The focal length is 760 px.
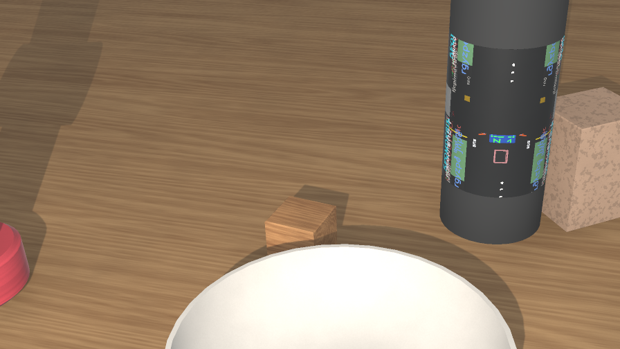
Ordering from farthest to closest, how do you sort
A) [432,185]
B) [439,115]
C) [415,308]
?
[439,115] > [432,185] > [415,308]

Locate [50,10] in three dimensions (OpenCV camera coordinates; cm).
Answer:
(-37.6, -23.7, 110.4)

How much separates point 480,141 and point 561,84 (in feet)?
1.075

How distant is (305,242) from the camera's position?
0.519 m

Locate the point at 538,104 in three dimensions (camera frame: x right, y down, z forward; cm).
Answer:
(15.2, -4.6, 50.5)

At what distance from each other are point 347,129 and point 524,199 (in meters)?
0.230

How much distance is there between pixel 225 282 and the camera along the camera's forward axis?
1.501ft

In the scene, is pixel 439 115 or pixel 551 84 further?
pixel 439 115

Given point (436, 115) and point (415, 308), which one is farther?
point (436, 115)

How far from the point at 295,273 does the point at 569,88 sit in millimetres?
446

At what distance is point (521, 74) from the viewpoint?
490mm

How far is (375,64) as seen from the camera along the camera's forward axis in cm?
87.3

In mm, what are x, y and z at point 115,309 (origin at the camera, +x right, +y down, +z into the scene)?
(-130, 90, 509)

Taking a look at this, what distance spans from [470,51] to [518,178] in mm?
98

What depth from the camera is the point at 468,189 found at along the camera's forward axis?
0.543 meters

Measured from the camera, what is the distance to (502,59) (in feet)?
1.597

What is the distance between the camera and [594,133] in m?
0.529

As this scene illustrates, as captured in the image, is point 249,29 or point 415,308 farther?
point 249,29

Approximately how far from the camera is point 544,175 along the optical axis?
1.796 feet

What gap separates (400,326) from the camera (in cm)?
46.5

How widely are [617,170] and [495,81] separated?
13.3cm

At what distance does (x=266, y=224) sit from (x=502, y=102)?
0.179 m

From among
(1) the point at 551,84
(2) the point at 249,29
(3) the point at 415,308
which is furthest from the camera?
(2) the point at 249,29
